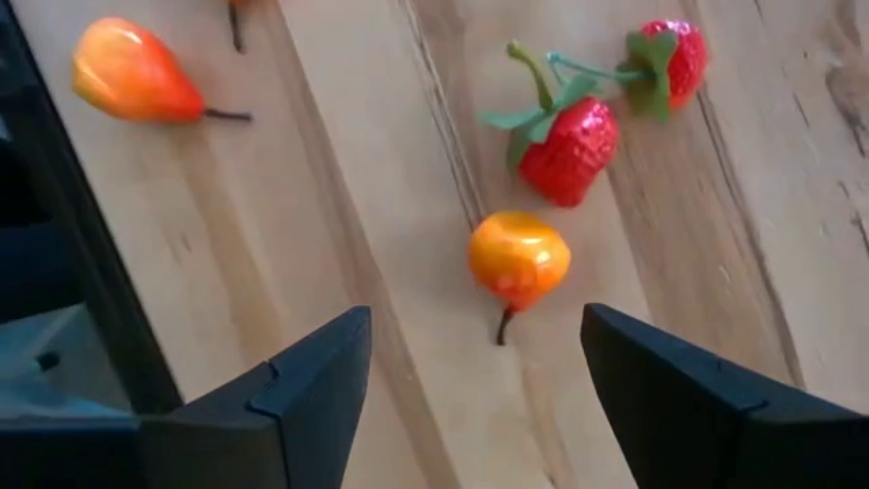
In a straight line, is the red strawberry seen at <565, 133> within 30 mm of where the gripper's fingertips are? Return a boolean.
False
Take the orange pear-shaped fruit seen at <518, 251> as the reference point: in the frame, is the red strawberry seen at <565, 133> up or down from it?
Up
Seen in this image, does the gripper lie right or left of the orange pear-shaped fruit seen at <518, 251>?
Left
